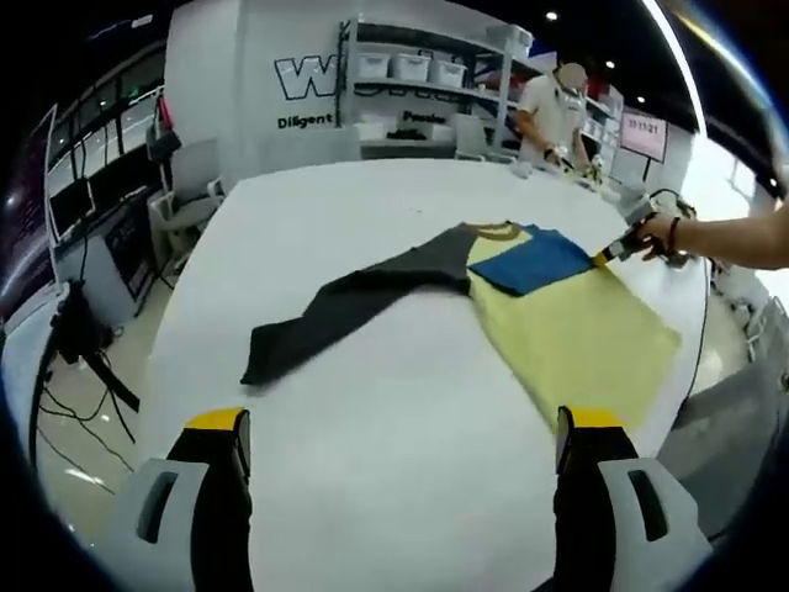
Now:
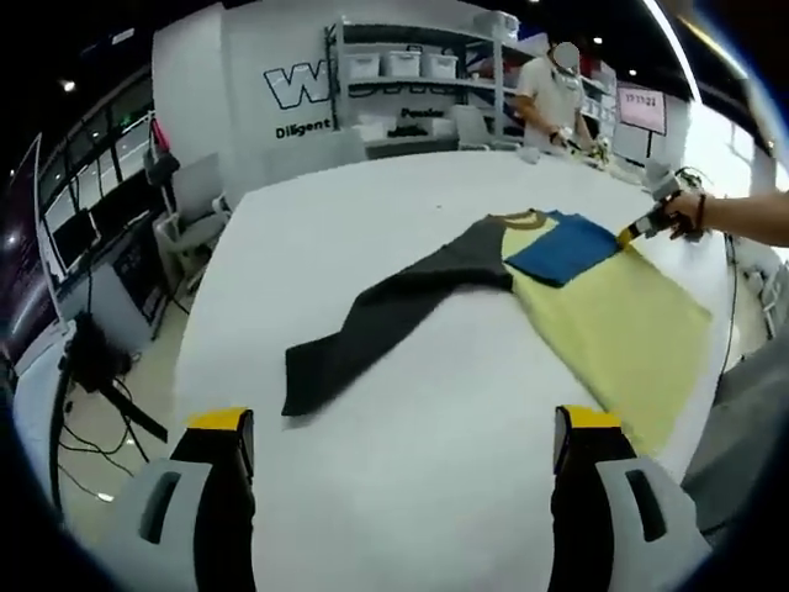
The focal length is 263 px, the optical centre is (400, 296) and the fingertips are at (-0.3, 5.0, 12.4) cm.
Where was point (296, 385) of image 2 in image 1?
[256, 359]
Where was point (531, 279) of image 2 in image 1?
[492, 286]
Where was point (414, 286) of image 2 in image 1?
[378, 282]
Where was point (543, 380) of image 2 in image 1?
[489, 385]
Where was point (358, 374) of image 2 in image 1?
[311, 355]
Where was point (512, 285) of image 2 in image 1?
[469, 290]
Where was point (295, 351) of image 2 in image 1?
[261, 330]
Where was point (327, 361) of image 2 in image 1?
[282, 340]
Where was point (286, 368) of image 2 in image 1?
[250, 345]
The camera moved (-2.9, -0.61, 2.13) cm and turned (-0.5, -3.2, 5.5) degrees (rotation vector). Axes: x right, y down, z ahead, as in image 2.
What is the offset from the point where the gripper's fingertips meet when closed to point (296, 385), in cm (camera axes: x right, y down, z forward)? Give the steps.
In image 1: (256, 359)
Lens distortion: too large to triangulate
Depth by eye: about 21.0 cm
Right of the camera: about -9.2 cm
Down from the camera: about 7.9 cm
From the fingertips = (right, down, depth) - fingertips = (-9.2, 7.9, 21.0) - (-0.3, 5.0, 12.4) = (-8.9, 2.9, 8.6) cm
Would closing now pinch that exact spot? no
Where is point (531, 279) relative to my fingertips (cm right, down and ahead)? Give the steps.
In image 1: (492, 286)
Lens distortion: too large to triangulate
Depth by eye: about 30.5 cm
Right of the camera: about 16.8 cm
Down from the camera: about -2.2 cm
From the fingertips = (right, down, depth) - fingertips = (16.8, -2.2, 30.5) - (-0.3, 5.0, 12.4) = (17.1, -7.2, 18.1) cm
Would closing now pinch that exact spot? no
